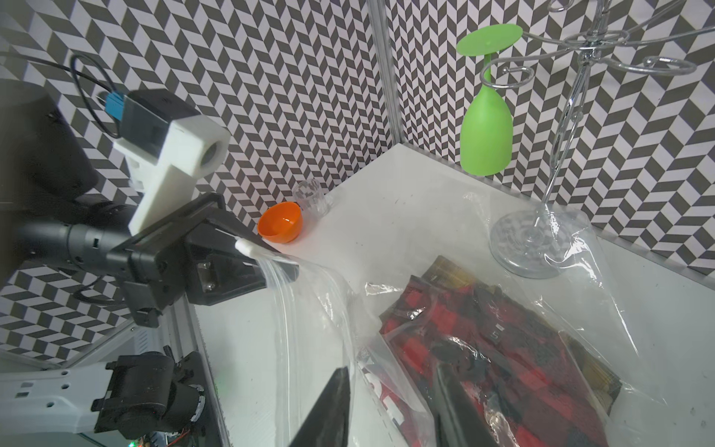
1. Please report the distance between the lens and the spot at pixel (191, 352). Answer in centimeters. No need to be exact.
49 centimeters.
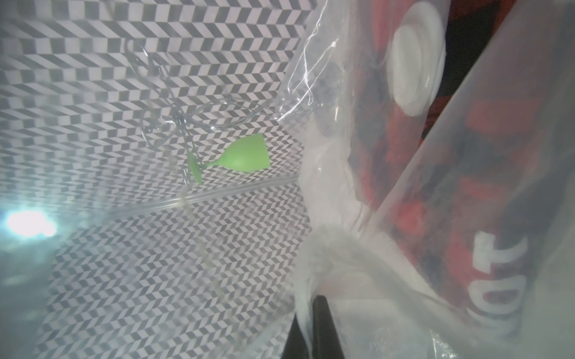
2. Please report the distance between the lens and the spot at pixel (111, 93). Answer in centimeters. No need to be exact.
40 centimeters.
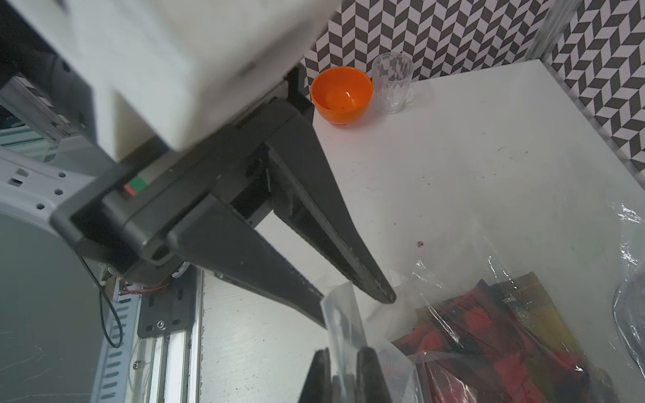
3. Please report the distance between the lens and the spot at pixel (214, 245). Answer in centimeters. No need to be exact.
10 centimeters.
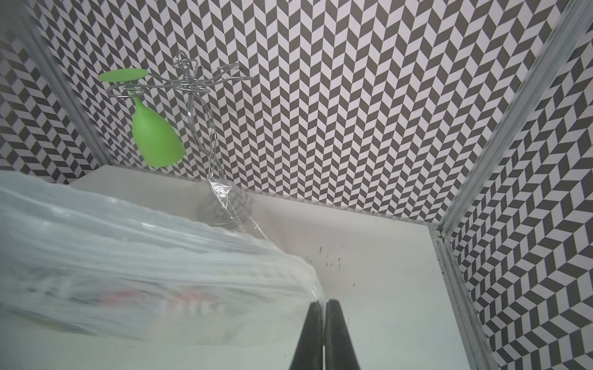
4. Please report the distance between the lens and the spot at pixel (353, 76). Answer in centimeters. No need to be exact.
45 centimeters.
